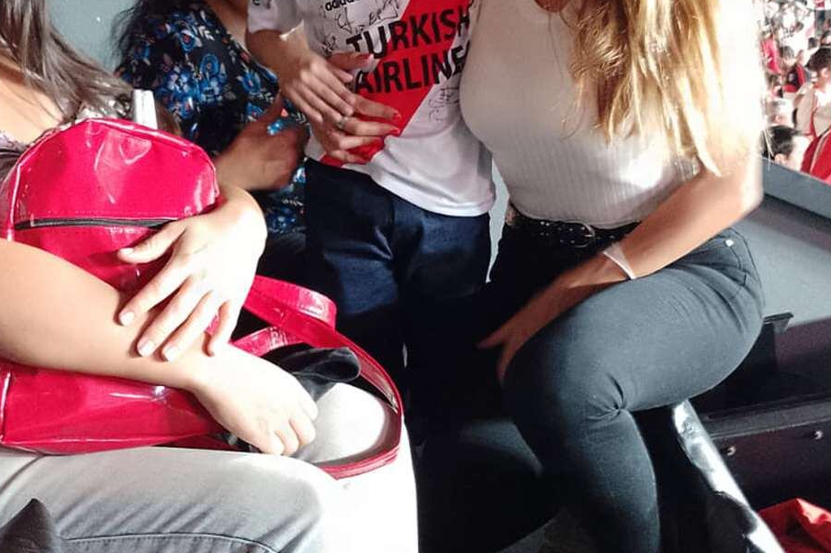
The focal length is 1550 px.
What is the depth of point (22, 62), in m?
1.662
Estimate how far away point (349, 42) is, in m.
1.901
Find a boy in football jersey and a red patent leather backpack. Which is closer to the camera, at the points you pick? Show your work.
Boy in football jersey: at (389, 38), depth ≈ 189.6 cm
Red patent leather backpack: at (88, 232), depth ≈ 142.7 cm
Compare the depths: 142.7 < 189.6
Closer: red patent leather backpack
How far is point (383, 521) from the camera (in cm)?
150.0
